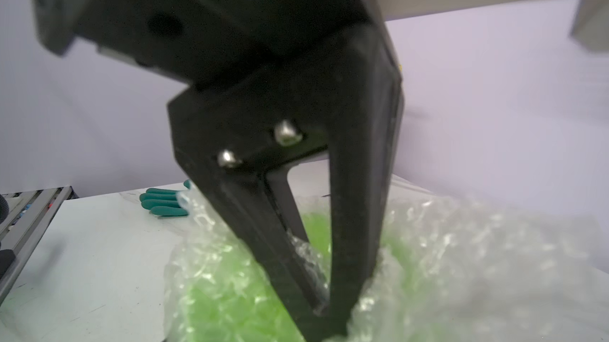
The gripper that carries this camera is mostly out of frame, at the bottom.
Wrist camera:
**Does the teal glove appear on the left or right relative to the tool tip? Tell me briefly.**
Left.

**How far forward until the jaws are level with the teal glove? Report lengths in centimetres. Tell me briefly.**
Roughly 30.5 centimetres ahead of the tips.

